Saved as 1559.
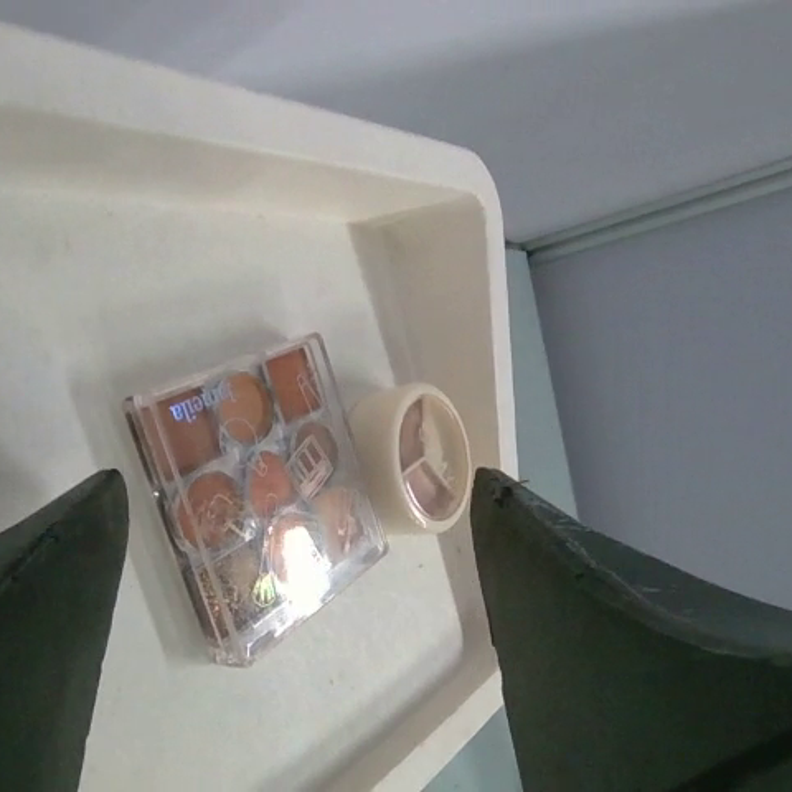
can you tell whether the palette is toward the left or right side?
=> left
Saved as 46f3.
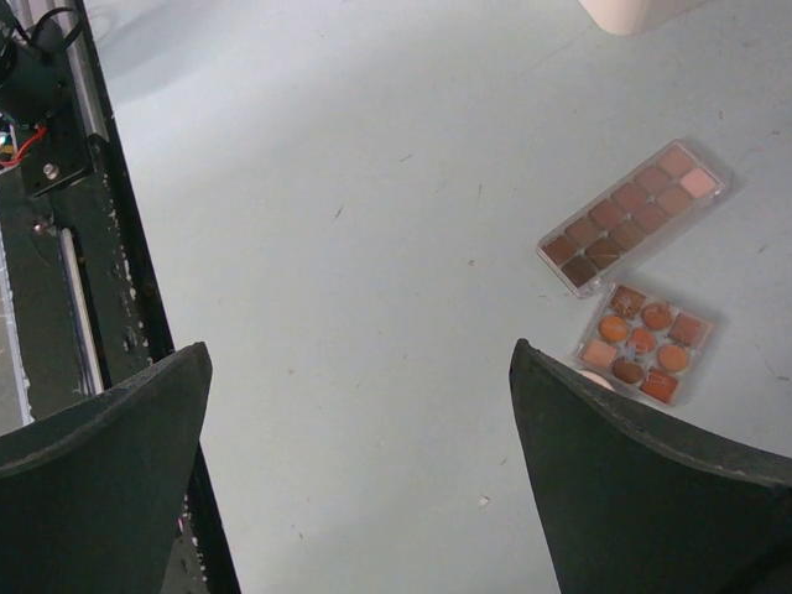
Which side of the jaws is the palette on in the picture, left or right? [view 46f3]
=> right
